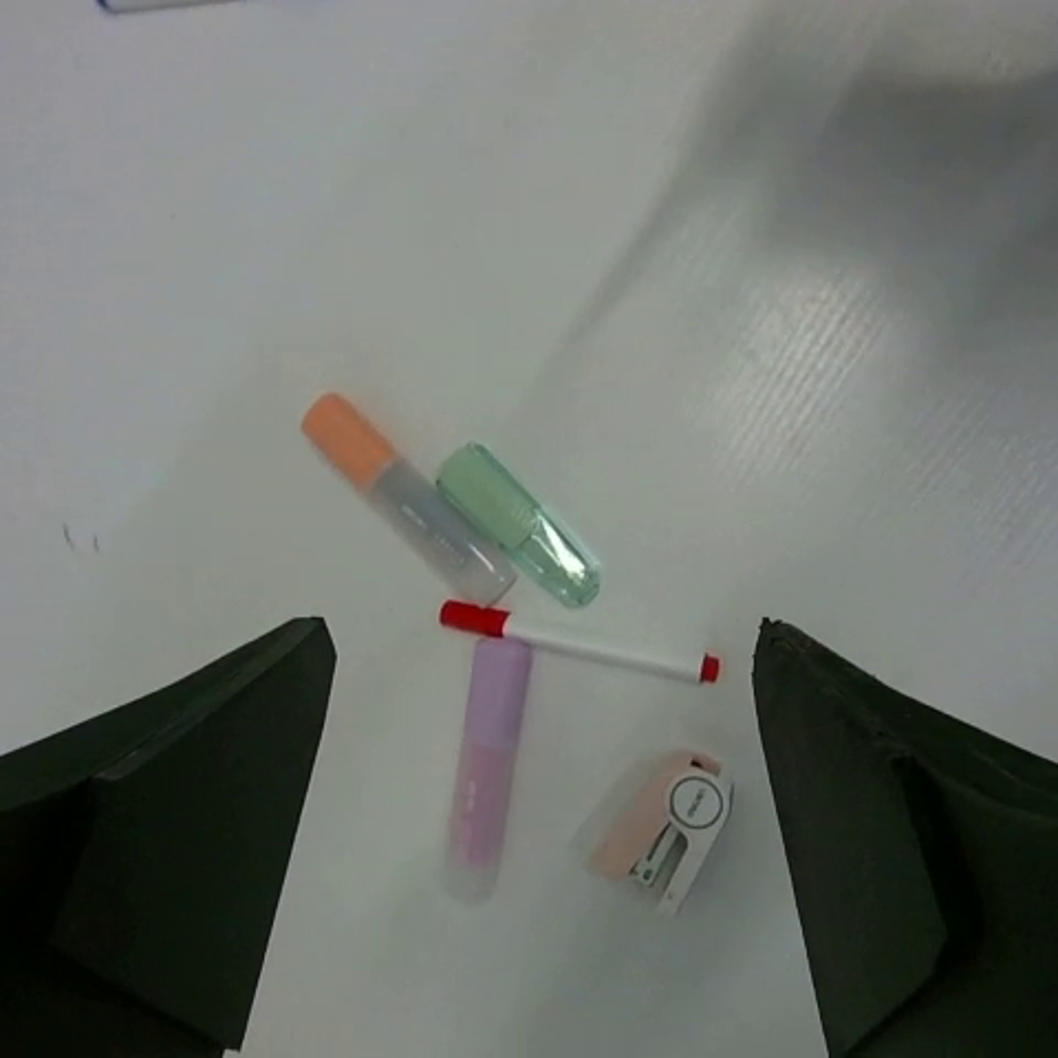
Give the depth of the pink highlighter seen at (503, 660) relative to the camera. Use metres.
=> around 0.374 m
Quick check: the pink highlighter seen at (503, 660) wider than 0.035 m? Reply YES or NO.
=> NO
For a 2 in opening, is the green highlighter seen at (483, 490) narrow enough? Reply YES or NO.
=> YES
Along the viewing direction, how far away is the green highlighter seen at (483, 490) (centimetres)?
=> around 36.9 cm
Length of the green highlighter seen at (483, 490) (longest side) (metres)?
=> around 0.086 m
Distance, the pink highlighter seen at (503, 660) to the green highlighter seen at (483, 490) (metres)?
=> around 0.074 m
